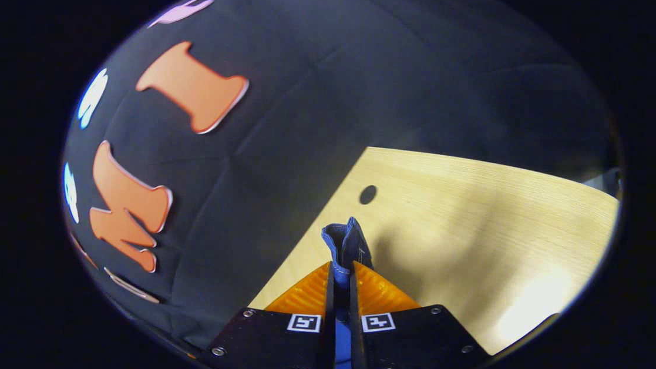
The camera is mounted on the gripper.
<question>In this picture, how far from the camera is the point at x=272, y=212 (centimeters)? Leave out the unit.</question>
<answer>46.3</answer>
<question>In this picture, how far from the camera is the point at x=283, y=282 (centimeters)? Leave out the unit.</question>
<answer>45.6</answer>
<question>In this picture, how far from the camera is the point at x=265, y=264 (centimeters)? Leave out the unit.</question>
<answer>51.4</answer>
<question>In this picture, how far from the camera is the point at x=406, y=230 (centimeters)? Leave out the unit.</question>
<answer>29.9</answer>
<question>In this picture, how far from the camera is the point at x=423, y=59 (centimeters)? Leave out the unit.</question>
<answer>28.2</answer>
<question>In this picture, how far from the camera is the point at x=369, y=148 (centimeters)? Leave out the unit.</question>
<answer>51.9</answer>
